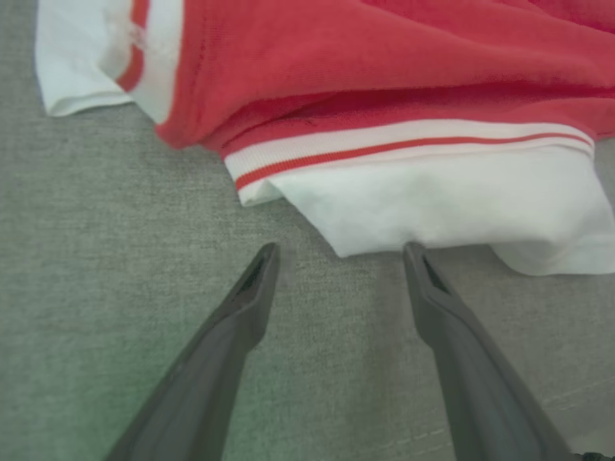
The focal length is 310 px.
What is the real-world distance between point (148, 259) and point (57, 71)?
0.240ft

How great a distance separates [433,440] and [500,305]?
0.06 metres

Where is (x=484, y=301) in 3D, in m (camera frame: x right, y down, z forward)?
(0.076, 0.031, 0.126)

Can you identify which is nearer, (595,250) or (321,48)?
(321,48)

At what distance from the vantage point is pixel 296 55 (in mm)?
98

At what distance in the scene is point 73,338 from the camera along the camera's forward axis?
9.3 centimetres

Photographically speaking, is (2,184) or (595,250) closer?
(2,184)

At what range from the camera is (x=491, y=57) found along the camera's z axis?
0.12 metres

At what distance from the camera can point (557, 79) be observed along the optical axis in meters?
0.14

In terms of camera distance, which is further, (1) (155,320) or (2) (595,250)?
(2) (595,250)

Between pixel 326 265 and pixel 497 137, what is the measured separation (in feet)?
0.29

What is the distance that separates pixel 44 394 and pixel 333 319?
0.09 metres

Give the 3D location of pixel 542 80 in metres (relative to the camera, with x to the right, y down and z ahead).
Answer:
(0.109, -0.070, 0.134)

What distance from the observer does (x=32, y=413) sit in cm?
8.8

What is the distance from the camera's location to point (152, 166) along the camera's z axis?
0.349 ft

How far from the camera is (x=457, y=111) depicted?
0.421ft

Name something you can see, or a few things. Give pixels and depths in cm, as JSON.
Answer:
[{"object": "white sleeve", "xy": [465, 205], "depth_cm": 10.6}]

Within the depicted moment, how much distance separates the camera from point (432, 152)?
11.4 centimetres
